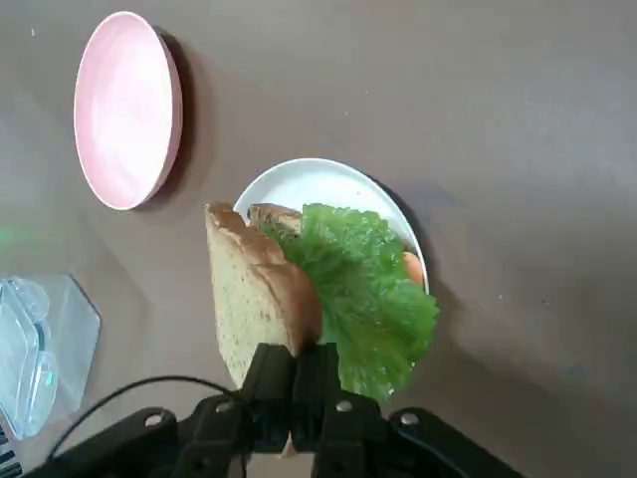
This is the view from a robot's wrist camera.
Query: Give me the direct distance from the green lettuce leaf at pixel (371, 291) to the bread slice at pixel (272, 216).
A: 20.0 cm
B: 38.0 cm
C: 5.5 cm
D: 10.5 cm
Result: D
Query: Give me the direct distance from point (366, 61) to point (460, 329).
A: 66.7 cm
B: 18.7 cm
C: 35.3 cm
Result: B
Query: Give me the direct distance from point (58, 272) to point (313, 108).
A: 52.3 cm
B: 27.6 cm
Result: A
Query: Give me the direct distance from point (214, 134) to point (131, 264).
A: 32.6 cm
B: 20.8 cm
Result: B
Query: Quick one: the green lettuce leaf at pixel (371, 291) or point (52, 381), which is farther out from the camera?
A: the green lettuce leaf at pixel (371, 291)
B: point (52, 381)
Result: B
Query: Could you check which is nearer to the camera, the bread slice at pixel (272, 216) or point (131, 264)?
A: the bread slice at pixel (272, 216)
B: point (131, 264)
Result: A
Query: In this picture, how far from the camera is point (313, 108)?
A: 29.0 cm
B: 15.7 cm
C: 53.5 cm
Result: A
